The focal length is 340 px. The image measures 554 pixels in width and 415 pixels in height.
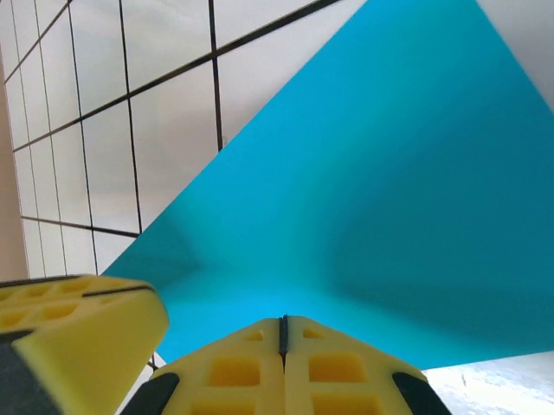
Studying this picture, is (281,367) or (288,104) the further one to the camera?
(288,104)

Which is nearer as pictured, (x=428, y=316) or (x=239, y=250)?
(x=428, y=316)

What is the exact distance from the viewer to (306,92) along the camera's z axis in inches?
5.25

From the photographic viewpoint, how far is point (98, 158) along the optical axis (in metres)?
0.29

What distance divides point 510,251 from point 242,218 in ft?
0.34

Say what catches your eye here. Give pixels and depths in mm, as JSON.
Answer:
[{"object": "paper", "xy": [372, 190], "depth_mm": 117}]

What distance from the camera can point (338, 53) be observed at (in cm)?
12.2

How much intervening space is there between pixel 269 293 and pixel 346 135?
0.08m

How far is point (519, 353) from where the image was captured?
94 millimetres

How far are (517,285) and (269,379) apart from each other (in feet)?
0.24

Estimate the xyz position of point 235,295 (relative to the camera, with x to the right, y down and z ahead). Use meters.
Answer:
(-0.020, 0.040, 0.161)

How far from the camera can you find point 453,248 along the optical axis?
0.10 meters

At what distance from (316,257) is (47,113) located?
1.266ft

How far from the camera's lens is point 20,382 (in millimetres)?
83

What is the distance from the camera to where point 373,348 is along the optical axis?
2.82 inches

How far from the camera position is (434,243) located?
104 millimetres

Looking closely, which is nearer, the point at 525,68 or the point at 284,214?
the point at 525,68

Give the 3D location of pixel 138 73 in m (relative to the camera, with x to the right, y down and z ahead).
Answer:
(-0.091, -0.091, 0.225)
